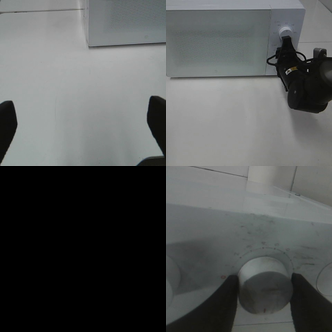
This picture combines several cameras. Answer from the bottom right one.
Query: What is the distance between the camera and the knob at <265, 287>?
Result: 4.3in
